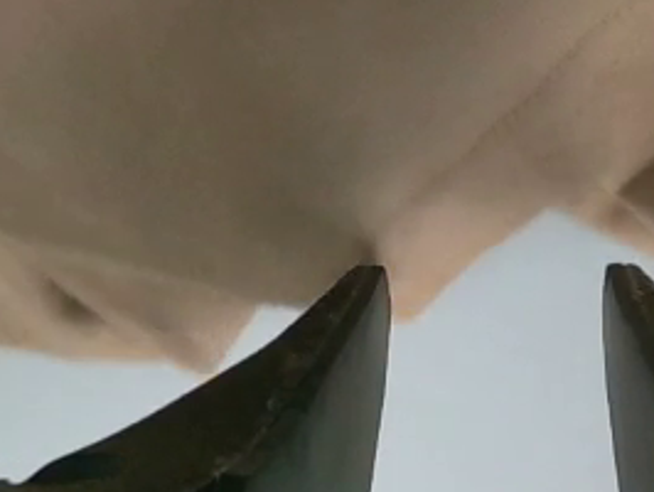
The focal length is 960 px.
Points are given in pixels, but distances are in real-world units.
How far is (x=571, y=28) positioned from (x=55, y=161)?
2.52 inches

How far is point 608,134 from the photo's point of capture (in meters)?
0.14

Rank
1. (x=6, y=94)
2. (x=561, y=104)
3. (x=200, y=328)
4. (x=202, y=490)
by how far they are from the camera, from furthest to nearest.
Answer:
(x=200, y=328) > (x=561, y=104) > (x=6, y=94) > (x=202, y=490)

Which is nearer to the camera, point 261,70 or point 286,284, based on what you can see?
point 261,70

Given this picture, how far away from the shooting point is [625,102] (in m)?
0.13

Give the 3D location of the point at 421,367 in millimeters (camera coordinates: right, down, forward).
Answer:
(18, 22, 184)

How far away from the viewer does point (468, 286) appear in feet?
0.56

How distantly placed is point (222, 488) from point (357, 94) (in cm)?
6.5

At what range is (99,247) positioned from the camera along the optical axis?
0.13m

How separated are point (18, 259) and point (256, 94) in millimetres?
46

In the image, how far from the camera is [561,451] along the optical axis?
204mm

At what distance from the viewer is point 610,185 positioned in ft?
0.49

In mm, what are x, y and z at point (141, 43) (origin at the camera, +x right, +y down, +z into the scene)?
(-21, -23, 111)

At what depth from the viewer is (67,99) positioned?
0.11 metres

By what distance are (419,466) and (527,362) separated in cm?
3.6

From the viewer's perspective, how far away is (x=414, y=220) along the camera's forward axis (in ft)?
0.49

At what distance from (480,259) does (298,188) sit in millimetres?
44

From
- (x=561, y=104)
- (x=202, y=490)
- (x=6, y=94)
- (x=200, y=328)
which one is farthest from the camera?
(x=200, y=328)

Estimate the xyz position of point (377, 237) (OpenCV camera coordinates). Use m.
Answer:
(0.008, -0.002, 0.150)

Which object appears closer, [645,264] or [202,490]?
[202,490]

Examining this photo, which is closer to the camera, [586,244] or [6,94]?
[6,94]

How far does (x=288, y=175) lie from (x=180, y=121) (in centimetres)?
1.9

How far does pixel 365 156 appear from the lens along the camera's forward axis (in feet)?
0.44
